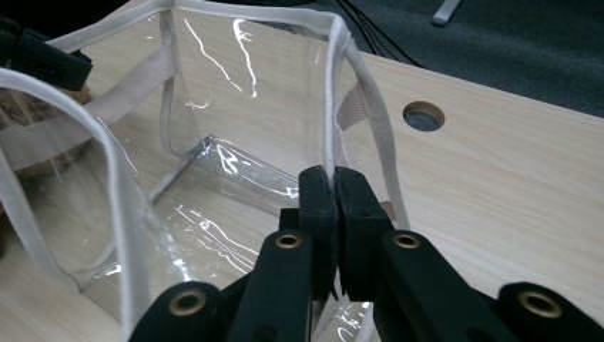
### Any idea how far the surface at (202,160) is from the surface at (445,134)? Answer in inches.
About 11.0in

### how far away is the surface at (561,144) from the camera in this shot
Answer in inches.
About 13.5in

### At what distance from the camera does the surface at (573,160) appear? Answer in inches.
About 13.0in

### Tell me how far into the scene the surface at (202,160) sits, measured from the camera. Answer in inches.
About 13.9in

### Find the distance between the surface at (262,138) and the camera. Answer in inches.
About 14.4in

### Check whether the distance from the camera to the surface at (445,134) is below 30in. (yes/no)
Yes

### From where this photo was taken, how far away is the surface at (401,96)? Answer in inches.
About 15.5in

